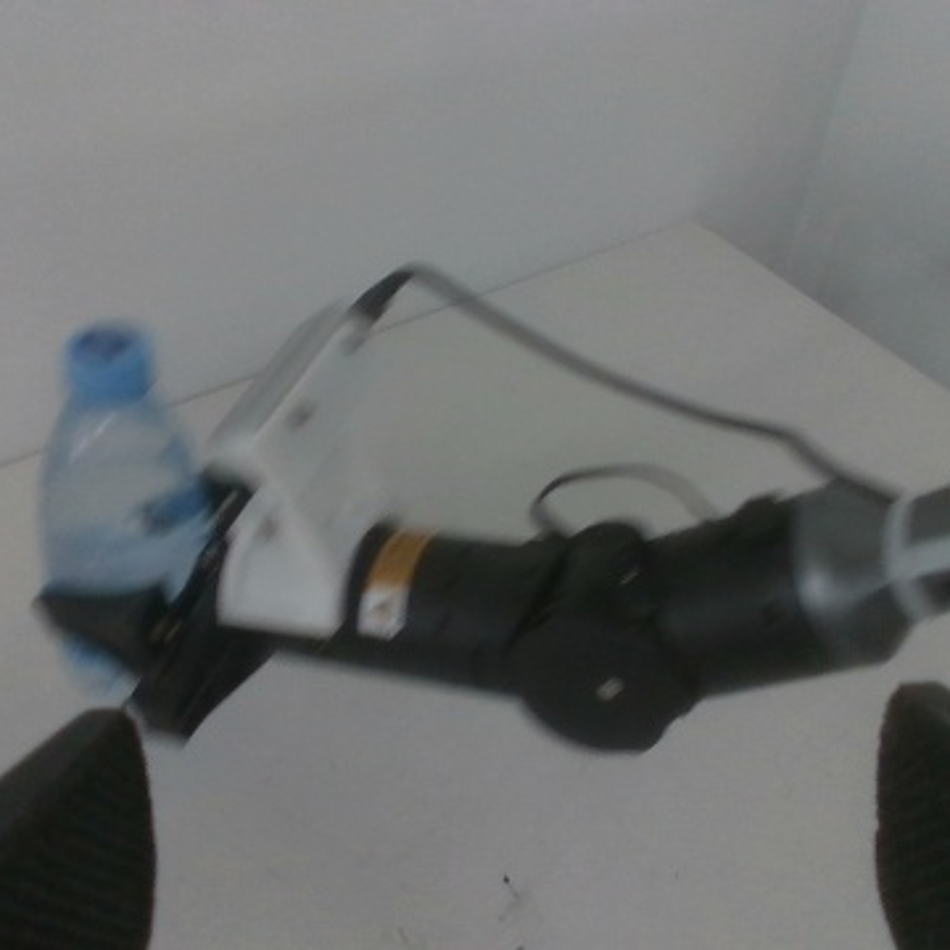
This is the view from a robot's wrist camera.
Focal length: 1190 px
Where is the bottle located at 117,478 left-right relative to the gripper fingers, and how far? left 13.1cm
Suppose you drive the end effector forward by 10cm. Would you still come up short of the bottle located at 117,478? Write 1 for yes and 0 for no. 1
